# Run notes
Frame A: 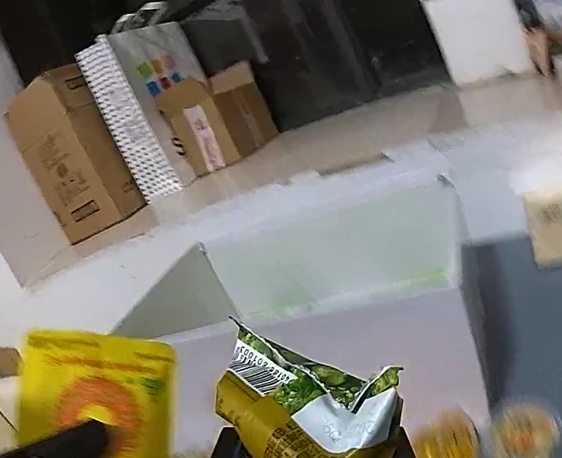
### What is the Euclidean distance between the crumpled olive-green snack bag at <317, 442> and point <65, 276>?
The distance is about 851 mm.

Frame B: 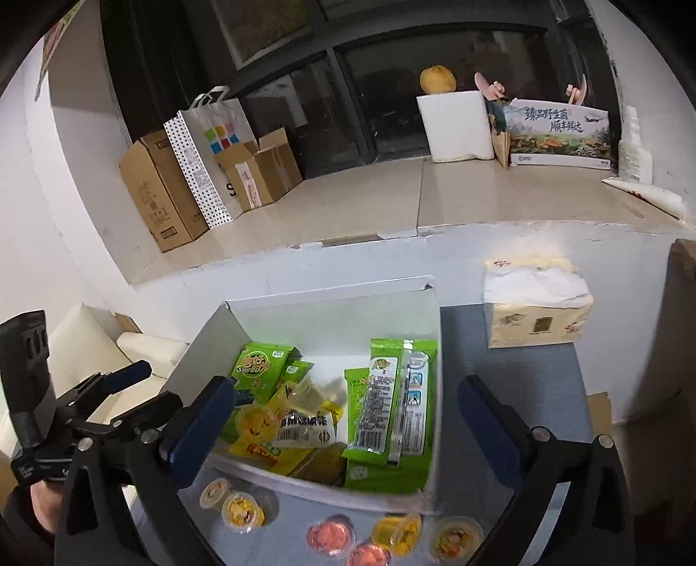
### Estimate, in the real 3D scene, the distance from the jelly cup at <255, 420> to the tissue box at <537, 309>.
About 345 mm.

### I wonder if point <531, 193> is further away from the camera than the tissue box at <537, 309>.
Yes

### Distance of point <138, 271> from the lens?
735 mm.

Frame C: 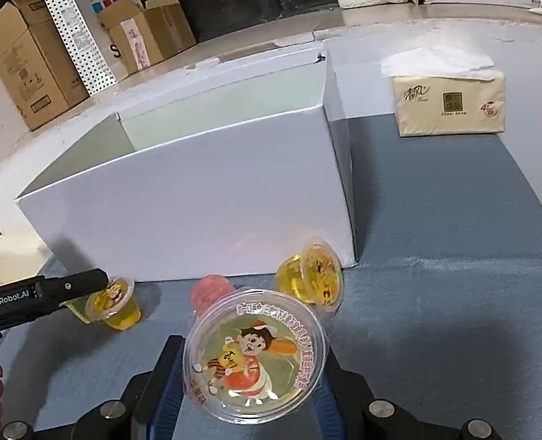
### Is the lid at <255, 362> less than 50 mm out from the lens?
No

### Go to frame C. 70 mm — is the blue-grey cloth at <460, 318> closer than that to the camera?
No

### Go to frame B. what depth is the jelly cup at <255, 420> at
Estimated at 282 mm.

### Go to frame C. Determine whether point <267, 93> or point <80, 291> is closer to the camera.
I'd say point <80, 291>.

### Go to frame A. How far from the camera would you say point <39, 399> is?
It's about 186 mm away.

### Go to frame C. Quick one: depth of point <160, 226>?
Estimated at 238 mm.

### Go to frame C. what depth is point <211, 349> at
I'd say 104 mm.

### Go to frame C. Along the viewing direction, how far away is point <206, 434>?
Around 163 mm.

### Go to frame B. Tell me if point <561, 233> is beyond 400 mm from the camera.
No

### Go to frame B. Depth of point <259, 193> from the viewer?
Around 712 mm.

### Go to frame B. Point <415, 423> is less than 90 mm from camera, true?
No

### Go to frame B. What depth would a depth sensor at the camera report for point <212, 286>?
Around 535 mm.

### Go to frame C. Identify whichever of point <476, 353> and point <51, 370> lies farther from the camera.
I'd go with point <51, 370>.

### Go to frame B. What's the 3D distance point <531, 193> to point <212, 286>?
approx 638 mm

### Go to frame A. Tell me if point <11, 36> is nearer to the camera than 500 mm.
No

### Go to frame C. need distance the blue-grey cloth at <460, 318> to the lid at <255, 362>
146 mm or so.

